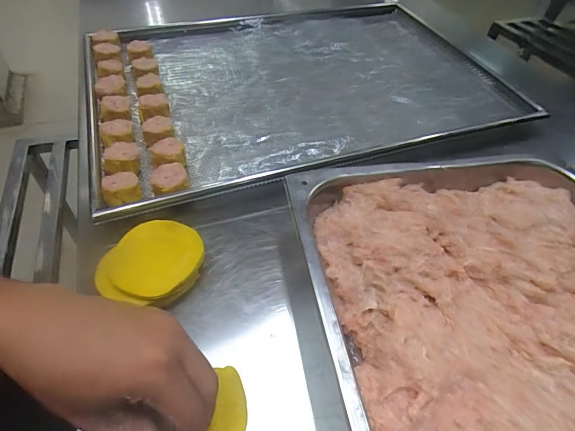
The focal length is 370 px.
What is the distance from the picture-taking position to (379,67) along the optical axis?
63.4 centimetres

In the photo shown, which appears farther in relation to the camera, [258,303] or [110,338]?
[258,303]

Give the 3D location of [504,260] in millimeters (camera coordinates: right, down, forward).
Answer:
(196, 40, 326)

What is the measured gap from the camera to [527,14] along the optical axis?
1.42 metres

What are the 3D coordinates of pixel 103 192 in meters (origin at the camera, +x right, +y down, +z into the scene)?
(-0.188, -0.024, 0.381)

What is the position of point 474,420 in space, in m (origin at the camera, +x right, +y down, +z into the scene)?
(0.128, 0.140, 0.252)

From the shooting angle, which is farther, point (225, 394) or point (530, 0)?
point (530, 0)

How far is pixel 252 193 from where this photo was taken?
0.42 meters

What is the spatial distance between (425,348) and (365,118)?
0.34 metres

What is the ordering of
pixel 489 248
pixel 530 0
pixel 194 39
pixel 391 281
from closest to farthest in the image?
1. pixel 391 281
2. pixel 489 248
3. pixel 194 39
4. pixel 530 0

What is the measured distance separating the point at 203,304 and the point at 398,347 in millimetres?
170

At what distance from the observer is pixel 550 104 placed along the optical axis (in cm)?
159.9

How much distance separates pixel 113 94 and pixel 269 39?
0.32m

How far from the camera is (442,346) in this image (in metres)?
0.28

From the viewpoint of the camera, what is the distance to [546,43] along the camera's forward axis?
1.42m

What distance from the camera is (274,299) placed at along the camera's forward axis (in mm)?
346

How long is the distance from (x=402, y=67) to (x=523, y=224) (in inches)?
15.74

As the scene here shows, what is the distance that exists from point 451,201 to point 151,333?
296 millimetres

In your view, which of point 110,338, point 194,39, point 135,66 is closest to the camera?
point 110,338

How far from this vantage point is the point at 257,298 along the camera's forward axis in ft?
1.13

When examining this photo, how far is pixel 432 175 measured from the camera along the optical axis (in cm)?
38.7

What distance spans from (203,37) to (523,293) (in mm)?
634

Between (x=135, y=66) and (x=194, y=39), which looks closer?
(x=135, y=66)
